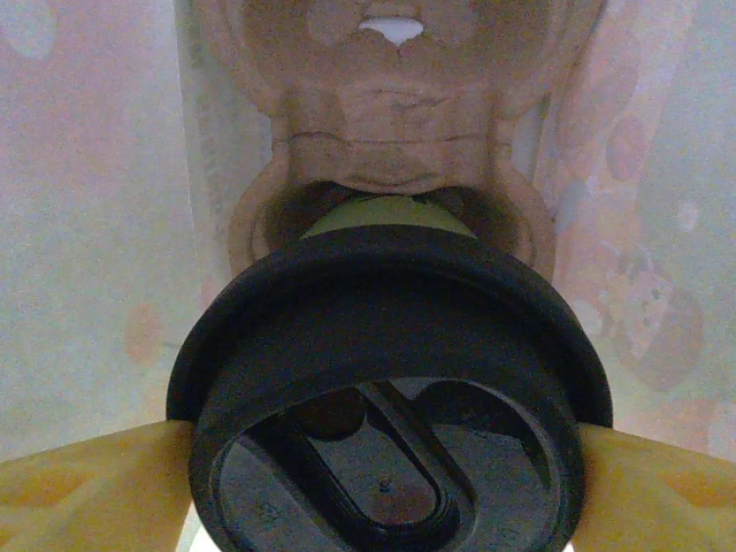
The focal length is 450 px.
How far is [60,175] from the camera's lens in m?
0.18

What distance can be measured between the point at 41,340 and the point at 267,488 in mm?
202

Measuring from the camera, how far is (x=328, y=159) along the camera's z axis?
148 millimetres

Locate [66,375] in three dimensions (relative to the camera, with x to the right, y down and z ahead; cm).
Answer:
(-15.8, 5.3, 22.9)

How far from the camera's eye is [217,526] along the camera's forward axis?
84 mm

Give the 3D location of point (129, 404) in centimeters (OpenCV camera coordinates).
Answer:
(-12.9, 7.0, 23.6)

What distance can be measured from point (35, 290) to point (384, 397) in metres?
0.21

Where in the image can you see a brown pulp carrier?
(398, 105)

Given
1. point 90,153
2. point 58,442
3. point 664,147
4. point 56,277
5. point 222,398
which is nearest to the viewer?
point 222,398

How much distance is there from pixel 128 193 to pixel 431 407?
0.17 meters

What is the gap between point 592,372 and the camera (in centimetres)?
8.7

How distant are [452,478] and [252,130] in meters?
0.14

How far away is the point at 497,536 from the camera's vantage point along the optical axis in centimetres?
8.4

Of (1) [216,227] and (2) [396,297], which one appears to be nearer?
(2) [396,297]

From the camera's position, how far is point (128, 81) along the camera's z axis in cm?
16.7

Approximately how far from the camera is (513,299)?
0.08m

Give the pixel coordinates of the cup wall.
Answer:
[390,213]

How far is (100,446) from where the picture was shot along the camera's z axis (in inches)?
3.01

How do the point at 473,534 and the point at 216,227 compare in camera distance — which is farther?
the point at 216,227
